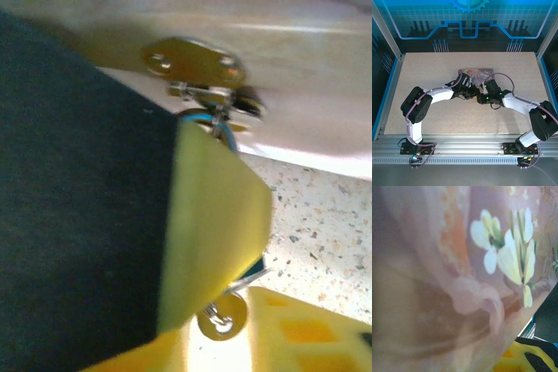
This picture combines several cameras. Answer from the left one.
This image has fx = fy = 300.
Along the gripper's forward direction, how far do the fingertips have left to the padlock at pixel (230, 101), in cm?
1.0 cm.
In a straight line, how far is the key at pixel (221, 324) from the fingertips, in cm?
1.0 cm.
